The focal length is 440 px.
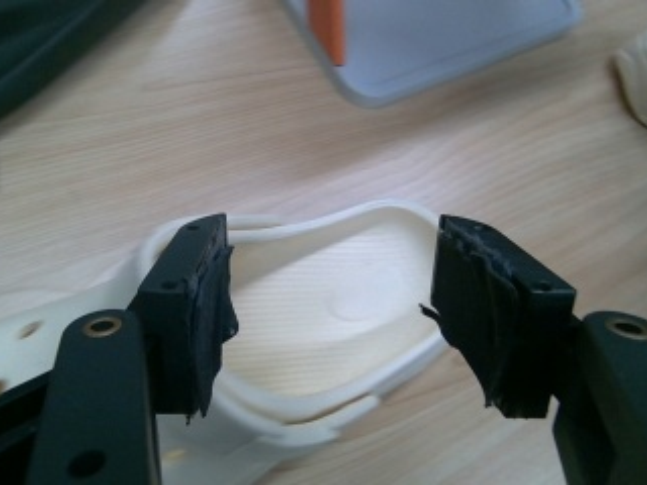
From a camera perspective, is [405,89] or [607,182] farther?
[607,182]

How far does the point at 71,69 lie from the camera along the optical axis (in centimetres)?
24.8

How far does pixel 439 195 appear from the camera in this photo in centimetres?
29.1

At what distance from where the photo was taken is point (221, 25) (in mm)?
290

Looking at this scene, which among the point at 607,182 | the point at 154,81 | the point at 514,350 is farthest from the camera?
the point at 607,182

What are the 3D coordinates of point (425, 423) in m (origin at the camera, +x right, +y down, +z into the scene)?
(0.054, 0.096, 0.237)

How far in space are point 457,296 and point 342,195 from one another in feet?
0.586

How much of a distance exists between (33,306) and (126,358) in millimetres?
177

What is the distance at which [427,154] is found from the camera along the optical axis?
0.300 meters

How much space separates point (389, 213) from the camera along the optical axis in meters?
0.255

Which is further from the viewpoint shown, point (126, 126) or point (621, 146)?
point (621, 146)

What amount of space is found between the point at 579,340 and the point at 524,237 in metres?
0.242

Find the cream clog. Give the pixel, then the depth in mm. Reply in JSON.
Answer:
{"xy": [326, 304], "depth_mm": 243}

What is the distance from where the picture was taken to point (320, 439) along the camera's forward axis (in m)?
0.142

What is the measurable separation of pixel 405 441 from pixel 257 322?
0.323 feet

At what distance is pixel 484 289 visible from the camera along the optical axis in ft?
0.288

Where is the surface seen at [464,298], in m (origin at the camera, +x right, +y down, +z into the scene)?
(0.030, 0.012, 0.095)

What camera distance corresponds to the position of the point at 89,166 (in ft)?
0.758
